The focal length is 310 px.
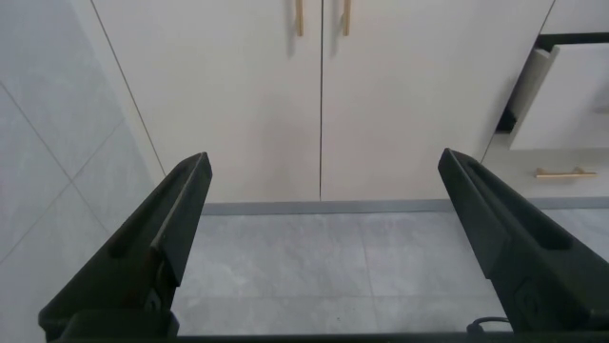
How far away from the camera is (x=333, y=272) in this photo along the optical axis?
83.1 centimetres

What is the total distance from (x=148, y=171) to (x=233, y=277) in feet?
1.137

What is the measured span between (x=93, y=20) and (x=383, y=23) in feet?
1.692

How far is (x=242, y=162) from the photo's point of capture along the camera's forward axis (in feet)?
2.534

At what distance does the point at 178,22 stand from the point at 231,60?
11.0cm

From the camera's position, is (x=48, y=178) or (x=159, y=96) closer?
(x=48, y=178)

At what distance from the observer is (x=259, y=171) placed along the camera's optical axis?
794mm

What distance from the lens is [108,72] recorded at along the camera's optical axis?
1.983 feet

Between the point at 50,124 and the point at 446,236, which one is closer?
the point at 50,124

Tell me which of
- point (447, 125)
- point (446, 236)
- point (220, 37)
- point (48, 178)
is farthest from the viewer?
point (446, 236)

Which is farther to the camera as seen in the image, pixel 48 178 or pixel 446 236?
pixel 446 236

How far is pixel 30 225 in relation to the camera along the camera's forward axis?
426 millimetres

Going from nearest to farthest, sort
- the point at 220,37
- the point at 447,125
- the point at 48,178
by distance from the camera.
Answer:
1. the point at 48,178
2. the point at 220,37
3. the point at 447,125

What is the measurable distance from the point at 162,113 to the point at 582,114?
2.935 ft

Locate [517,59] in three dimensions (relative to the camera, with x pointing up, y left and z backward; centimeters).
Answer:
(22.7, -42.5, -60.5)

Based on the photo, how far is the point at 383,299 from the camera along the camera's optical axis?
0.770 m

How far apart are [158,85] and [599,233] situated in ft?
4.067

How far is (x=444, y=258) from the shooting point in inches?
33.55

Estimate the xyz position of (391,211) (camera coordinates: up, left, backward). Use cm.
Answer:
(-11.9, -28.4, -99.1)

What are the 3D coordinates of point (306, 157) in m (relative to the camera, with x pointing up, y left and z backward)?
(0.042, -0.010, -0.768)

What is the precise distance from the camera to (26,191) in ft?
1.378

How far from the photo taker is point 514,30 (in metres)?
0.569

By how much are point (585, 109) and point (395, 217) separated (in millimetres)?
527
